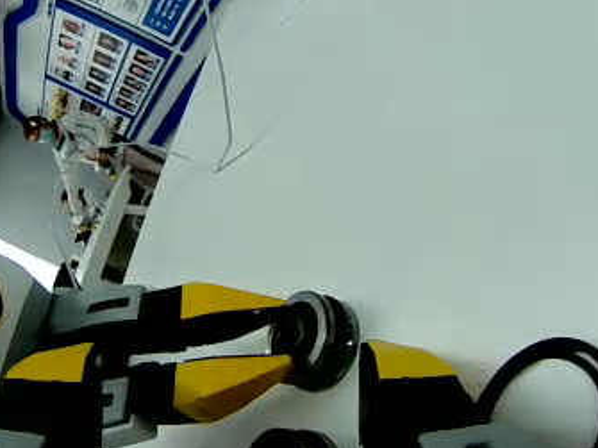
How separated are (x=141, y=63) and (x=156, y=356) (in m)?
2.995

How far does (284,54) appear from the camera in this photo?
37.8 cm

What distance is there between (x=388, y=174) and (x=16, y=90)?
4.337 meters

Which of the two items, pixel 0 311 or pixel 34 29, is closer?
pixel 0 311

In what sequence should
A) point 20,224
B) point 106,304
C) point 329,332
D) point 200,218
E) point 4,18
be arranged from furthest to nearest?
point 20,224
point 4,18
point 200,218
point 106,304
point 329,332

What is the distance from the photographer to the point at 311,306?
0.512 ft

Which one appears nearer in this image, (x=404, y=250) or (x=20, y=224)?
(x=404, y=250)

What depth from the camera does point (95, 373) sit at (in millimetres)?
86

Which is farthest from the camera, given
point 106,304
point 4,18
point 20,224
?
point 20,224

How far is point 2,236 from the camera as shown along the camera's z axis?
316.5 centimetres

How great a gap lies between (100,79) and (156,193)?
2896mm

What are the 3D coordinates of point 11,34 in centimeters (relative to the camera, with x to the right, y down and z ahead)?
(-253.8, -165.3, 232.4)

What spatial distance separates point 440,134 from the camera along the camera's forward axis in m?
0.155

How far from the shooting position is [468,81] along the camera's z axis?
14.8 cm

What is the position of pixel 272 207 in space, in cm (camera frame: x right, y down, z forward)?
(-1.9, -1.1, 26.6)

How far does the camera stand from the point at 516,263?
4.20 inches

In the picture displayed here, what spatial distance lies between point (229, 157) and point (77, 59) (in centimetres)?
320.9

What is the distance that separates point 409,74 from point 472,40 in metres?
0.043

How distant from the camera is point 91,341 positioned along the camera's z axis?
0.535 feet

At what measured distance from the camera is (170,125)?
11.284 ft

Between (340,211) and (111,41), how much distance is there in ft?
10.159

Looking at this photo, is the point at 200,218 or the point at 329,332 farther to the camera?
the point at 200,218

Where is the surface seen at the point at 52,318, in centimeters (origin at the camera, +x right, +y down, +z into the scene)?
(-12.6, 5.5, 16.5)
